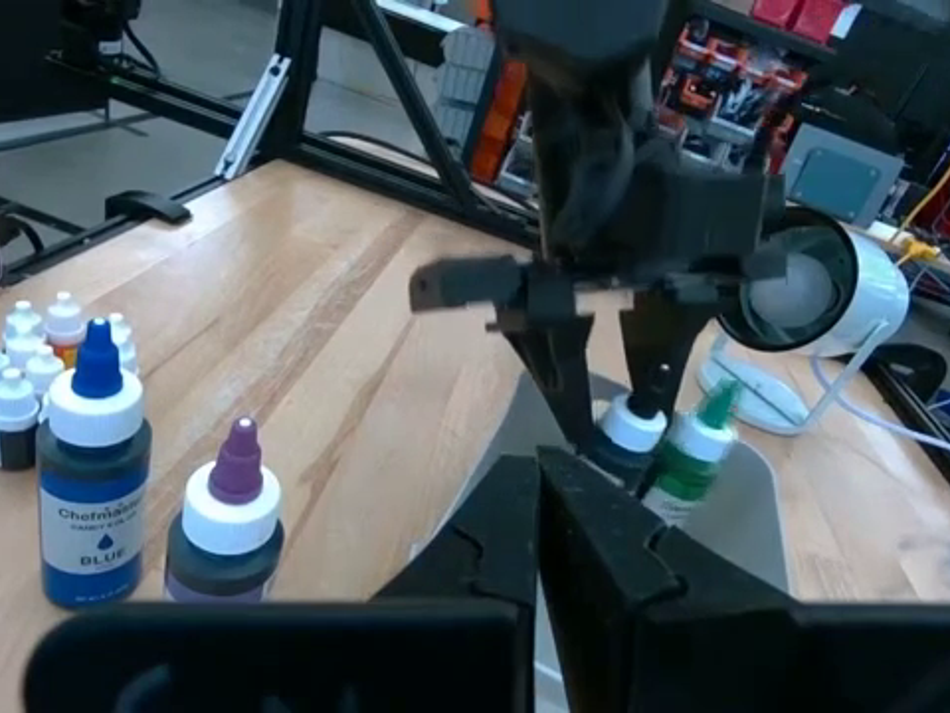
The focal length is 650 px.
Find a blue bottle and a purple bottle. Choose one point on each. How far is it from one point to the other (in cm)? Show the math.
Blue bottle: pixel (97, 432), depth: about 20.4 cm
Purple bottle: pixel (224, 543), depth: about 18.5 cm
Offset in the image plane: about 5.7 cm
Depth offset = 20.4 - 18.5 = 1.9 cm
Total distance = sqrt(offset in the image plane^2 + depth offset^2) = sqrt(5.7^2 + 1.9^2) = 6.0 cm
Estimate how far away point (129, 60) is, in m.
0.74
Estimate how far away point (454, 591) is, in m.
0.06
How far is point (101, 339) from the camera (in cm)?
19.9
